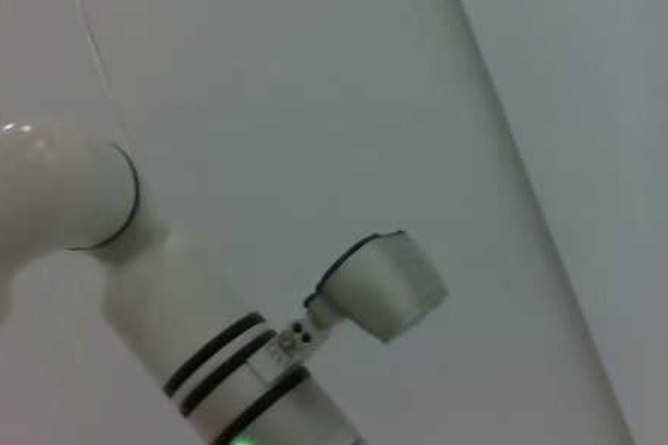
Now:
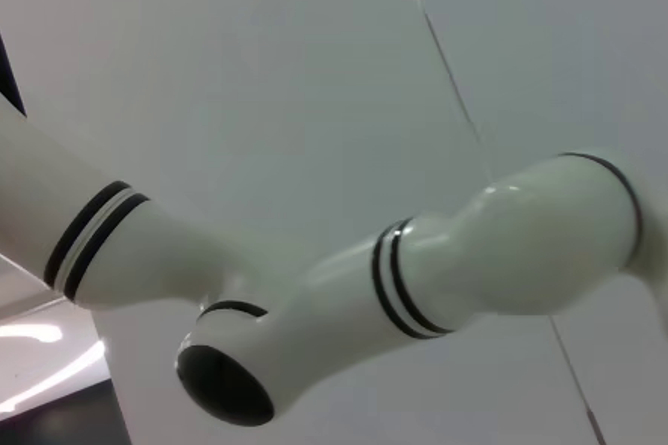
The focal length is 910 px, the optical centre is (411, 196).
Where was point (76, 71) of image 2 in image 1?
out of view
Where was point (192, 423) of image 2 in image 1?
out of view
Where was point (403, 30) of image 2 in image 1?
[56, 35]
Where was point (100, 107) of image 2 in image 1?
out of view
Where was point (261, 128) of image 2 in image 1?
out of view
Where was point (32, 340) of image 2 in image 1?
out of view
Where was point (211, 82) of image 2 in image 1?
out of view
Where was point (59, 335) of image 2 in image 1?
out of view
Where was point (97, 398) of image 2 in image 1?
out of view
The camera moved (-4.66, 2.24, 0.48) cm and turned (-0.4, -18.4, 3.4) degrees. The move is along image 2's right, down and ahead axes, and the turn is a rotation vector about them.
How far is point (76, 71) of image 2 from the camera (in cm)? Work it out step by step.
In image 1: out of view, so can't triangulate
Depth ≈ 97.4 cm
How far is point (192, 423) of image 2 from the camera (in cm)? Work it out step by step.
In image 1: out of view, so can't triangulate
Depth ≈ 89.7 cm
